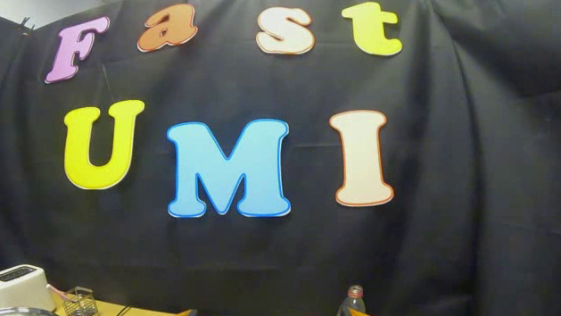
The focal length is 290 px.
[INFO] depth to the surface at (262, 0) (metres): 0.87
[INFO] depth to the surface at (375, 240) (metres): 0.76
[INFO] depth to the surface at (128, 219) (metres): 0.77
[INFO] depth to the surface at (247, 43) (metres): 0.85
[INFO] depth to the surface at (349, 129) (metres): 0.80
[INFO] depth to the surface at (243, 266) (metres): 0.76
[INFO] the surface at (262, 0) to the surface at (243, 266) dist (metres): 1.00
